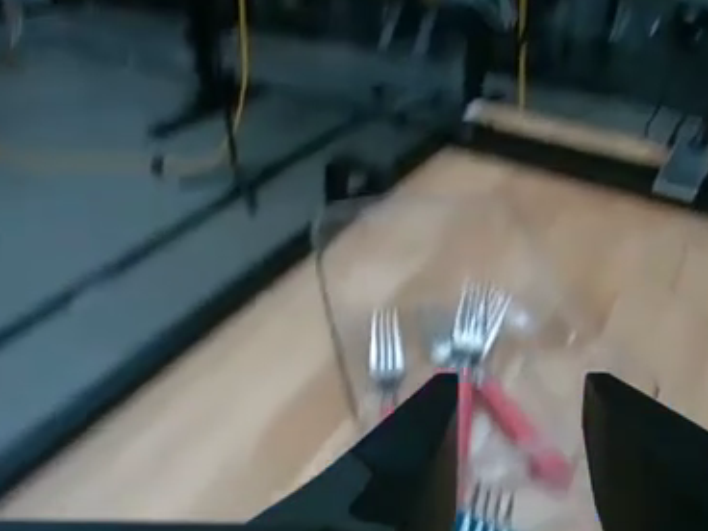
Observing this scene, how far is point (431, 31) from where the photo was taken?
117.48 inches

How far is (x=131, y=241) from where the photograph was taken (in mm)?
2305

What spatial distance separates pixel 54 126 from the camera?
3.15m

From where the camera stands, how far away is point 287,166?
2.76 metres

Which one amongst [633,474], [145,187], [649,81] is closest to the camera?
[633,474]

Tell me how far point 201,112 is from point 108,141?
46.6 centimetres

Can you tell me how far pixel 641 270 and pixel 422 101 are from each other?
2.82m

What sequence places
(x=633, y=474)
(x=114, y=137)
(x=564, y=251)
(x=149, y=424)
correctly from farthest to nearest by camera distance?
1. (x=114, y=137)
2. (x=564, y=251)
3. (x=149, y=424)
4. (x=633, y=474)

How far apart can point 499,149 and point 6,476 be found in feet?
2.07

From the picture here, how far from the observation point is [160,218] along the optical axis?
242.4cm

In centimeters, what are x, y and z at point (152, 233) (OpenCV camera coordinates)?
(-68.6, -10.9, 233.6)

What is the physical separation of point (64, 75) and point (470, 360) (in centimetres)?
376.5

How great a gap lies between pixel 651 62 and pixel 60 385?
3.19m

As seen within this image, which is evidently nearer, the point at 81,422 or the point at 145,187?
the point at 81,422

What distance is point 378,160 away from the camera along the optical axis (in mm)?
769

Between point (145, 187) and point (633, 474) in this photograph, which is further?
point (145, 187)

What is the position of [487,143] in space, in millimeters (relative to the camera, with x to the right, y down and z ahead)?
(180, -164, 822)

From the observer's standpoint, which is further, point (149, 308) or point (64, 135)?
point (64, 135)

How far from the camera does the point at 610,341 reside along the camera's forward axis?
1.676ft

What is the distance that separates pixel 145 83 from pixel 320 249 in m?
3.27

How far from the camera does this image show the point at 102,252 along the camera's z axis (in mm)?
2242

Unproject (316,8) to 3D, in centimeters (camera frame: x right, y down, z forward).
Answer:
(-20.9, -158.0, 397.9)

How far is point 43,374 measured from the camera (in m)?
1.76
